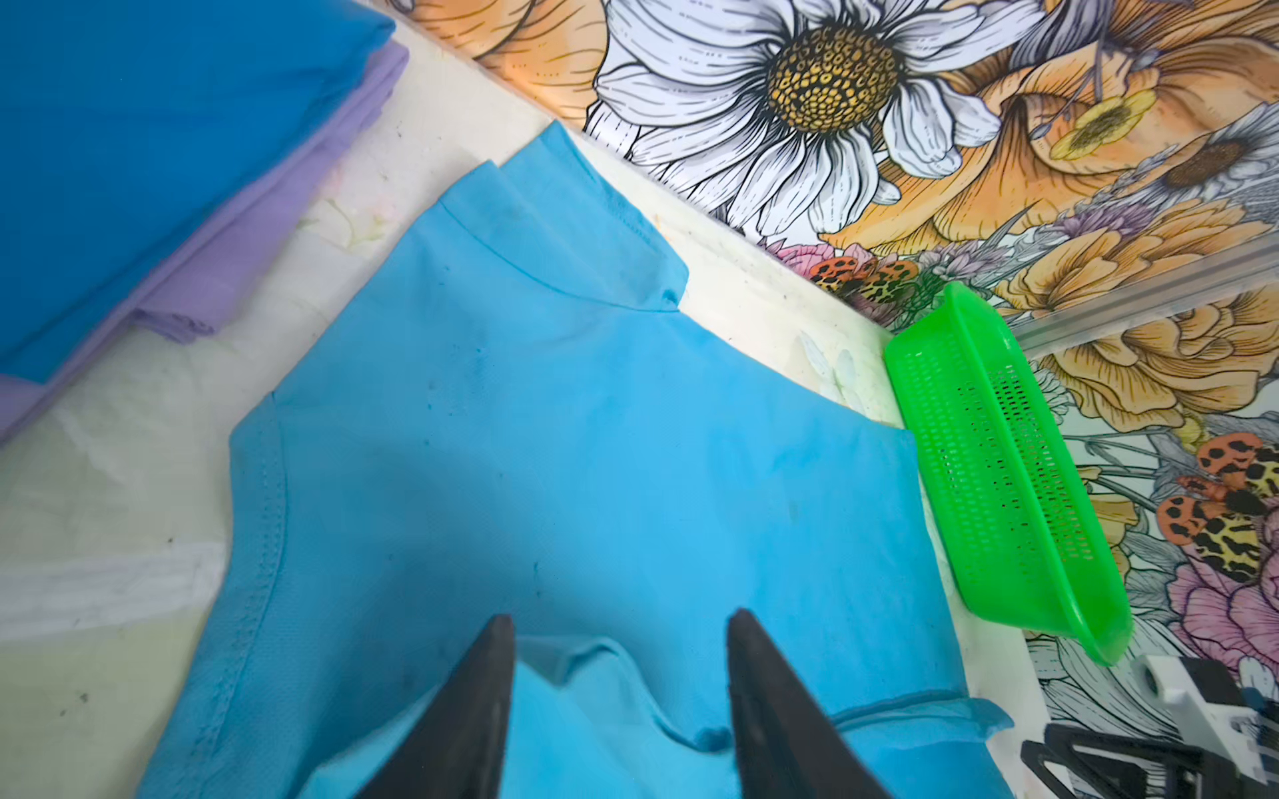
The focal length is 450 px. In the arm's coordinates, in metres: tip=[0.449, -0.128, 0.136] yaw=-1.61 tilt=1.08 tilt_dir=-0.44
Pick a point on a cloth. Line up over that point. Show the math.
Cloth: at (517, 447)
Spot straight below the gripper: (443, 642)
Offset right in the image ≈ 0.022 m
Offset up in the image ≈ 0.081 m
Image right, in the arm's axes = (cos(yaw), sin(yaw)) = (cos(-1.61), sin(-1.61)) = (-0.039, -0.999)
Image up, in the arm's axes = (-sin(yaw), cos(yaw)) = (0.999, -0.039)
Move = offset right * image right + offset up * image up = 0.022 * (-0.039, -0.999) + 0.081 * (0.999, -0.039) = (0.080, -0.025) m
Goal = tip + move = (0.449, -0.128) + (0.080, -0.025) = (0.529, -0.153) m
Distance to move = sqrt(0.080^2 + (-0.025)^2) = 0.084 m
Lined up before the move (within 0.02 m)? 0.084 >= 0.02, so no
